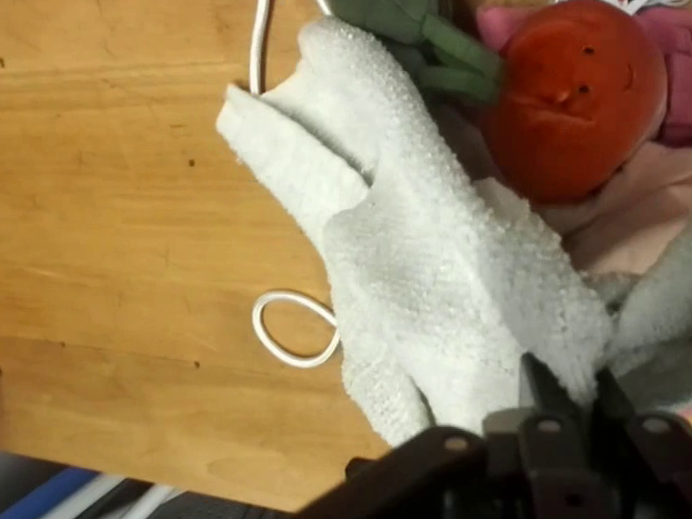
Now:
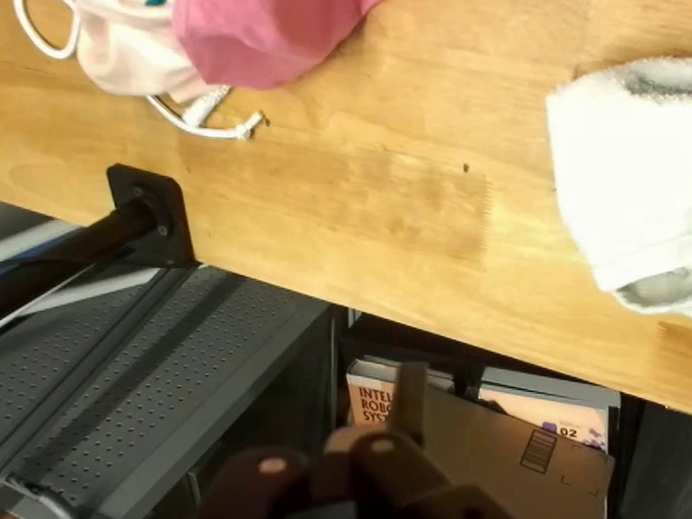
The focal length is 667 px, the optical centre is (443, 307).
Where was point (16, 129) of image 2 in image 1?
[224, 426]
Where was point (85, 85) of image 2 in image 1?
[325, 388]
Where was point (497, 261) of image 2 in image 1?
out of view
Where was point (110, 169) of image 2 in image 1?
[349, 462]
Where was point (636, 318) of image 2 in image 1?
out of view
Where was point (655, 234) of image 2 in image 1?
out of view
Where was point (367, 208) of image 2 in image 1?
hidden
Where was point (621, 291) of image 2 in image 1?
out of view
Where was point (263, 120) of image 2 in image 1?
hidden
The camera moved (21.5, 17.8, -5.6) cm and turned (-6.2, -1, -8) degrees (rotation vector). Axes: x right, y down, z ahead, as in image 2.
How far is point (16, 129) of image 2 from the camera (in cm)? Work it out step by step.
Same point in image 1: (224, 426)
Lens distortion: small
Without the rotation = (224, 426) rotated by (6.2, 1, 8) degrees = (230, 322)
Parallax in x = 230 - 16 = 214 px
Pixels from centre = 230 - 443 = -213 px
Depth = (focal length · move right - pixels from centre · move ahead) / parallax = (667 · 21.5 - (-213) · (-5.6)) / 214 = (14340.5 - 1192.8) / 214 = 13147.7 / 214 = 61.4 cm
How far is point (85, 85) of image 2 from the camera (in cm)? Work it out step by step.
Same point in image 1: (325, 388)
Lens distortion: small
Without the rotation = (325, 388) rotated by (6.2, 1, 8) degrees = (333, 299)
Parallax in x = 333 - 85 = 248 px
Pixels from centre = 333 - 443 = -110 px
Depth = (focal length · move right - pixels from centre · move ahead) / parallax = (667 · 21.5 - (-110) · (-5.6)) / 248 = (14340.5 - 616) / 248 = 13724.5 / 248 = 55.3 cm
